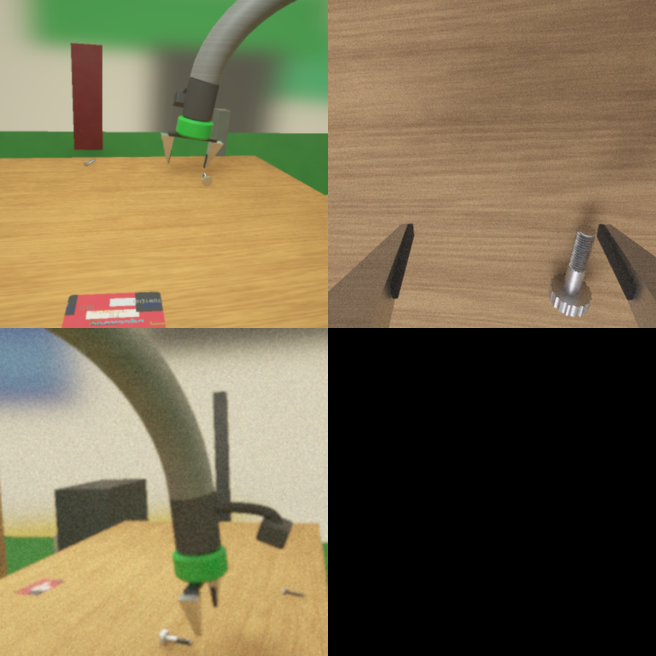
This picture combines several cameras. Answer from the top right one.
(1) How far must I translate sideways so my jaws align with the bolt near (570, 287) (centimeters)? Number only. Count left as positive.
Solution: -3.2
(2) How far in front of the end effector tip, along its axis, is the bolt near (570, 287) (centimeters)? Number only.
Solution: 0.7
